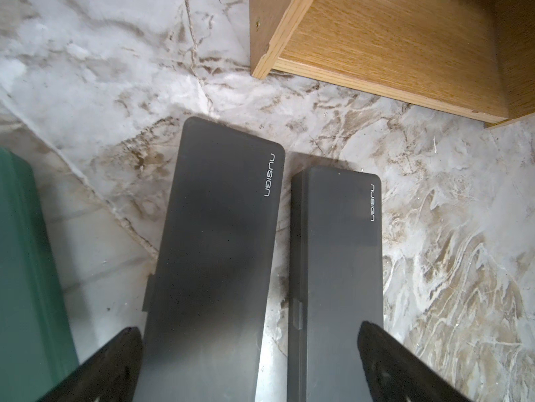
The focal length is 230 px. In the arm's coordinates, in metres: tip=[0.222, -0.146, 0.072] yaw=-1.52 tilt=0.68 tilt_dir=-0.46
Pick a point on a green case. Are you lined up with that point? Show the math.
Green case: pixel (3, 345)
Where the gripper would land if lowered vertically: (226, 309)
Error right in the picture ≈ -0.099 m
Error up in the picture ≈ -0.004 m
Picture right, in the arm's axes = (cos(yaw), sin(yaw)) = (cos(-1.52), sin(-1.52)) = (0.051, -0.999)
Picture up, in the arm's axes = (-sin(yaw), cos(yaw)) = (0.999, 0.051)
Move = error right × picture right + error up × picture up = -0.099 × (0.051, -0.999) + (-0.004) × (0.999, 0.051) = (-0.009, 0.099) m
Target = tip + move = (0.222, -0.146) + (-0.009, 0.099) = (0.213, -0.047) m
Length of the move = √((-0.009)² + 0.099²) = 0.099 m
Lined up (within 0.02 m)? 0.099 ≥ 0.02, so no
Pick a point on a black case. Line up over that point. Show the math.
Black case: pixel (335, 197)
Where the gripper would land if lowered vertically: (226, 309)
Error right in the picture ≈ 0.080 m
Error up in the picture ≈ 0.066 m
Picture right, in the arm's axes = (cos(yaw), sin(yaw)) = (cos(-1.52), sin(-1.52)) = (0.051, -0.999)
Picture up, in the arm's axes = (-sin(yaw), cos(yaw)) = (0.999, 0.051)
Move = error right × picture right + error up × picture up = 0.080 × (0.051, -0.999) + 0.066 × (0.999, 0.051) = (0.070, -0.077) m
Target = tip + move = (0.222, -0.146) + (0.070, -0.077) = (0.292, -0.223) m
Length of the move = √(0.070² + (-0.077)²) = 0.104 m
Already lined up (within 0.02 m)? 0.104 ≥ 0.02, so no
